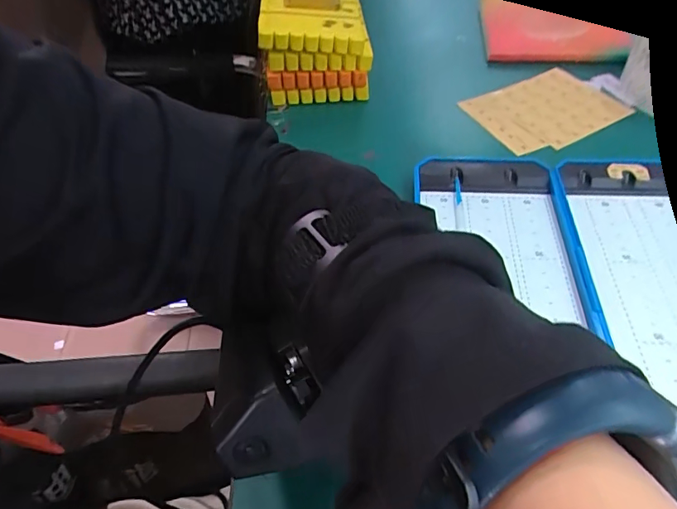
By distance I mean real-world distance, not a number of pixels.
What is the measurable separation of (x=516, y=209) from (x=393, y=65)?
182 mm

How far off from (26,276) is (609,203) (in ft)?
1.025

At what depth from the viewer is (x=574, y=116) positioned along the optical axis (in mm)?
359

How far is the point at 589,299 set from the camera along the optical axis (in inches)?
9.40

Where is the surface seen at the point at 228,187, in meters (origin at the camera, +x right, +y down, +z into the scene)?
(-0.046, -0.028, 0.201)

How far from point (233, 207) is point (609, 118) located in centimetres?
30.2

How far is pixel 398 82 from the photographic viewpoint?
40.9cm

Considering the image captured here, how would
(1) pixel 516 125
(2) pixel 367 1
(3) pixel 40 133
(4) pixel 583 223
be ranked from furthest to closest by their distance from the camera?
(2) pixel 367 1 > (1) pixel 516 125 > (4) pixel 583 223 > (3) pixel 40 133

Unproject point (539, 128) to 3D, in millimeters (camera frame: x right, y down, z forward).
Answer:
(149, -93, 356)

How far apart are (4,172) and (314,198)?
107mm

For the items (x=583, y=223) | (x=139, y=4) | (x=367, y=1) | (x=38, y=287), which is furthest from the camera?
(x=139, y=4)

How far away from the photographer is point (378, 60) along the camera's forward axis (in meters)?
0.387

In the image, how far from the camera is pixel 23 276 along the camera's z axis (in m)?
0.197

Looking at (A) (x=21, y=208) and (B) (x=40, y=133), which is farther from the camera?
(A) (x=21, y=208)

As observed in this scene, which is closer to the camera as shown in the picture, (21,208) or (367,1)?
(21,208)

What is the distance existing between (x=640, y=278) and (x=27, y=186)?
0.943ft

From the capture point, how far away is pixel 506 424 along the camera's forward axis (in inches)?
3.24

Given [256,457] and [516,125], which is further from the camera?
[516,125]

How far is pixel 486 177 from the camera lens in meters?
0.308

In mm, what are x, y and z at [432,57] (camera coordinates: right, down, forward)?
(86, -179, 437)

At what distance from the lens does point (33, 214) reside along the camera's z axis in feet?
0.590

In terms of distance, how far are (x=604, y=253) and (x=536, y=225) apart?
1.53 inches

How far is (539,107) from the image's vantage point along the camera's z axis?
36.8 cm
